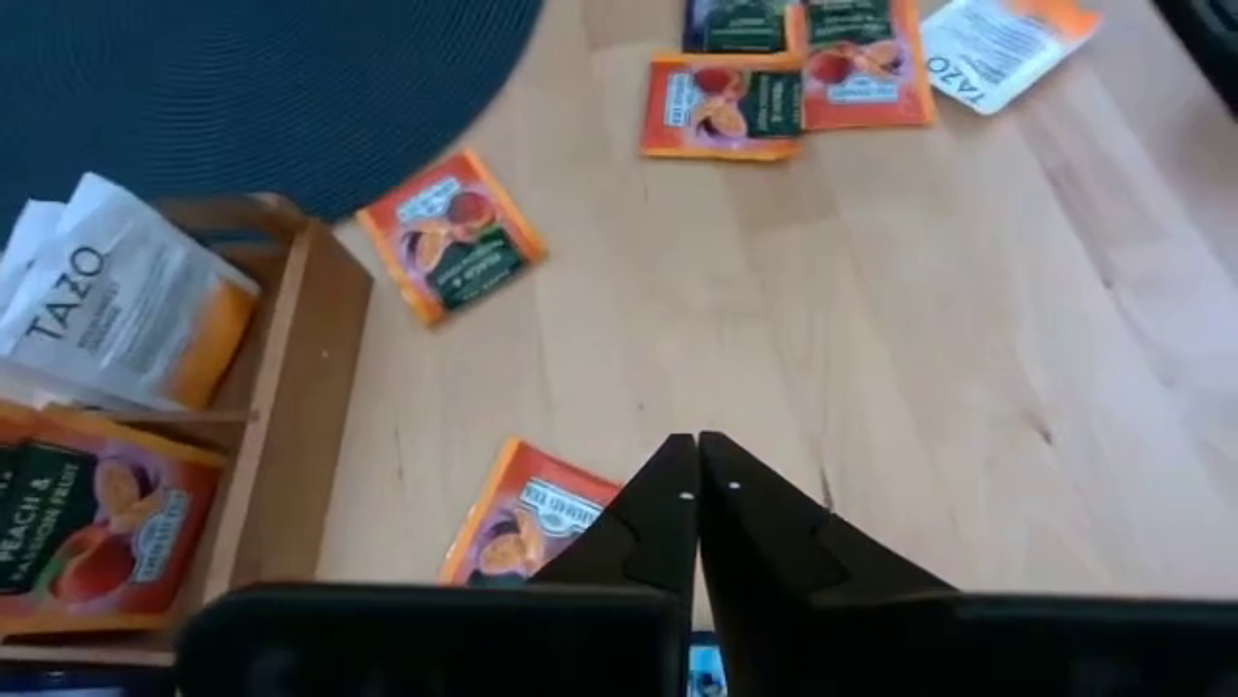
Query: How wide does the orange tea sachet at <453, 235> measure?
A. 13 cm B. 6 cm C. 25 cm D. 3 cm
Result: B
